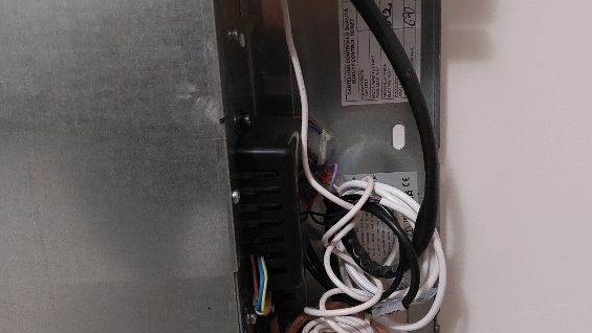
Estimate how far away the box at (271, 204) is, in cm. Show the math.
Opposite edges: (261, 118), (274, 294)
Actual size ≈ 12.7 cm
Apparent size = √((274 − 261)² + (294 − 118)²) = 176 px
Focal length ≈ 670 px
Depth = focal length × actual size / apparent size = 670 × 12.7 / 176 = 48.3 cm
